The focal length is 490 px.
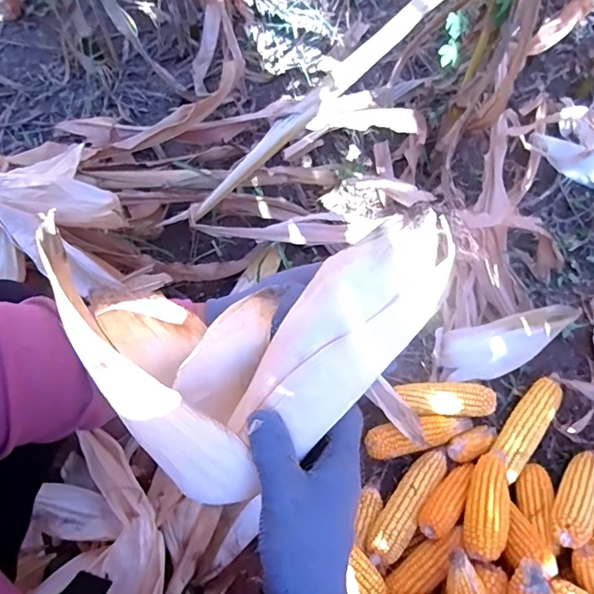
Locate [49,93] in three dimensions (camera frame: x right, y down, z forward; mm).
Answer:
(-556, -457, 1094)

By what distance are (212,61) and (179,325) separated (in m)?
0.916

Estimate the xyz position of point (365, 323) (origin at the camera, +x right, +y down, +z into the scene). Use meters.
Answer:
(0.038, 0.015, 0.273)

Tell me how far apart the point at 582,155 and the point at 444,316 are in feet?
1.468

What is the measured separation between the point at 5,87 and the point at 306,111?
940mm

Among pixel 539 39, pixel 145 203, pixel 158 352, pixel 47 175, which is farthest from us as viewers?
pixel 539 39

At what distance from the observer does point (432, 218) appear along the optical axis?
26.6cm

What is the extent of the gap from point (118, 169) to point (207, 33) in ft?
1.400

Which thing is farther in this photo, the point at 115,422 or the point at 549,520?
the point at 115,422

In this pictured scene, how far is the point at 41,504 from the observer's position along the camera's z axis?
0.626 meters

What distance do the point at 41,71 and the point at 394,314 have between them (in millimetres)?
1208

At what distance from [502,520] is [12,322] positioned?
594mm

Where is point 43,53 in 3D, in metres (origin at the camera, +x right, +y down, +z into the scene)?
(-0.599, -0.577, 1.151)

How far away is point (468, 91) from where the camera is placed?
74.2 cm

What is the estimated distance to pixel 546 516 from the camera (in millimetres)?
639

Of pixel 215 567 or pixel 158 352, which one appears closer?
pixel 158 352

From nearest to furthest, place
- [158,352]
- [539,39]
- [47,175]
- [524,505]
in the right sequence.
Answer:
[158,352] → [47,175] → [524,505] → [539,39]

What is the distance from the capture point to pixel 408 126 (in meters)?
0.756

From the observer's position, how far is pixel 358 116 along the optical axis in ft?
2.241

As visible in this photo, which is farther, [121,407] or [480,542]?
[480,542]

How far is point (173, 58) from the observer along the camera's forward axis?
1.164 metres

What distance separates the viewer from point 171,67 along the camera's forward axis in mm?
1165

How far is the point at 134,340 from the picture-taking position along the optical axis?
11.83 inches
